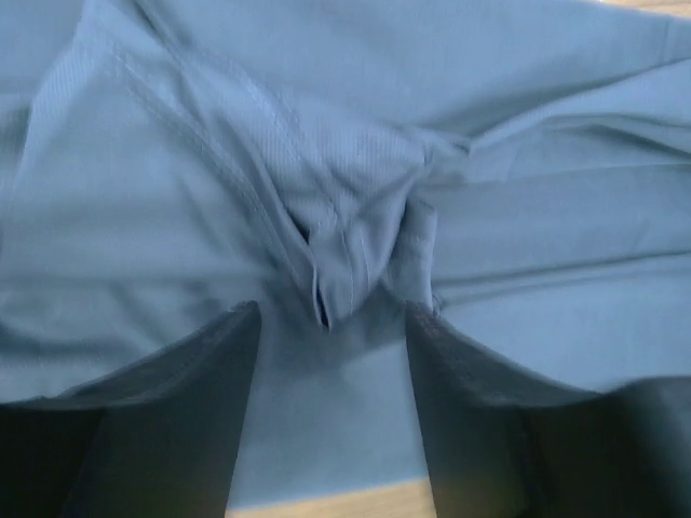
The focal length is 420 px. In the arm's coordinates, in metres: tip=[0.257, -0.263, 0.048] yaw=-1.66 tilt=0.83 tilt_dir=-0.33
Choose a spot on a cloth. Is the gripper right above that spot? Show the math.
Cloth: at (329, 162)
Spot straight below the gripper: (321, 301)
Offset right in the picture ≈ 0.005 m
Offset up in the picture ≈ 0.055 m
Picture right, in the arm's axes = (cos(yaw), sin(yaw)) = (cos(-1.66), sin(-1.66)) = (-0.089, -0.996)
Picture up, in the arm's axes = (-sin(yaw), cos(yaw)) = (0.996, -0.089)
Move = offset right * picture right + offset up * picture up = 0.005 * (-0.089, -0.996) + 0.055 * (0.996, -0.089) = (0.054, -0.010) m
Target = tip + move = (0.257, -0.263) + (0.054, -0.010) = (0.311, -0.273) m
Length of the move = sqrt(0.054^2 + (-0.010)^2) = 0.055 m
Lined up (within 0.02 m)? 0.055 >= 0.02, so no
